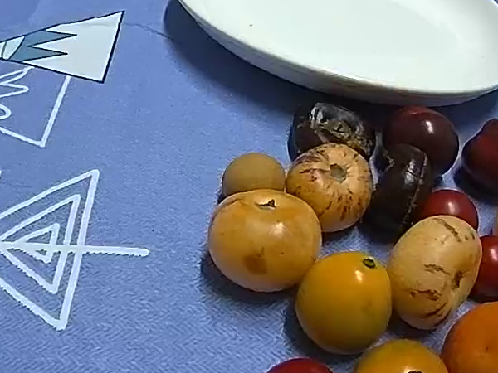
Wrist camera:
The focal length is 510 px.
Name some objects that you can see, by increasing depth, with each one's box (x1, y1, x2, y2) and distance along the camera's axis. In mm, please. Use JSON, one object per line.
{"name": "small yellow orange fruit", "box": [295, 251, 392, 354], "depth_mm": 174}
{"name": "red cherry tomato", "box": [418, 189, 479, 230], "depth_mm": 207}
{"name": "dark purple water chestnut", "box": [289, 101, 376, 160], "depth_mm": 249}

